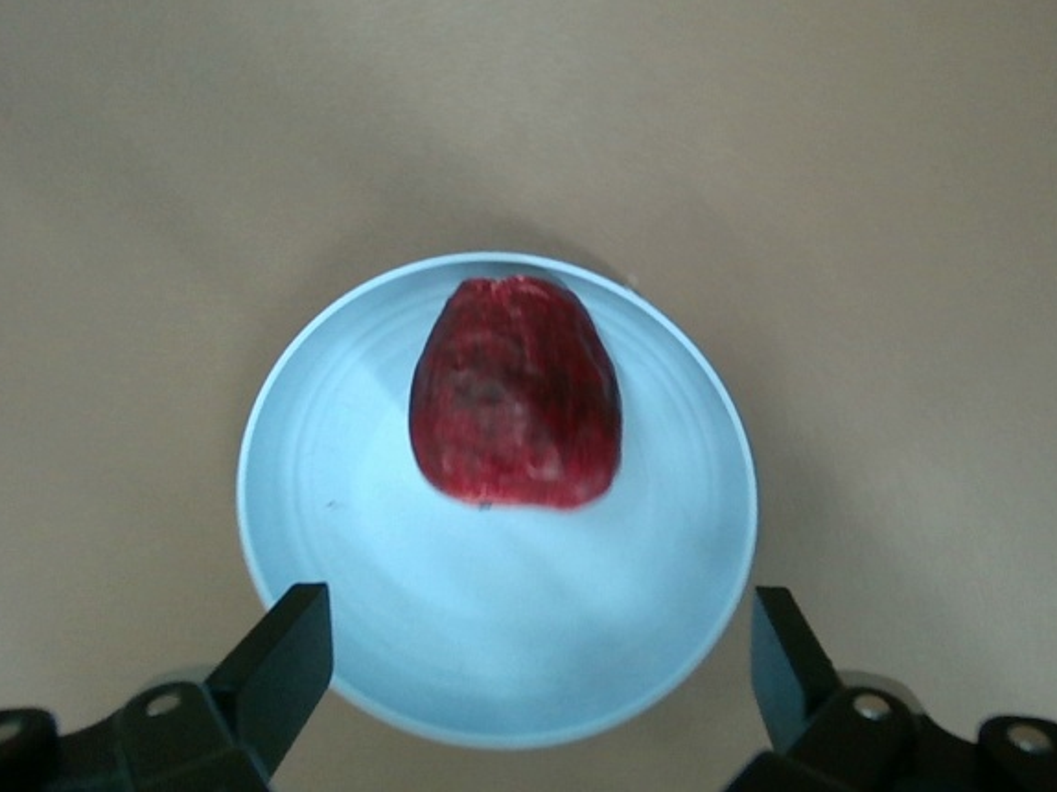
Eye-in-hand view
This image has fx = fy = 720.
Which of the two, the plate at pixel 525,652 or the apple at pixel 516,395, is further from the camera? the plate
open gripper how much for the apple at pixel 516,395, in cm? Approximately 6.8 centimeters.
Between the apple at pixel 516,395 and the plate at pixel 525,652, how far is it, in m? About 0.138 meters.
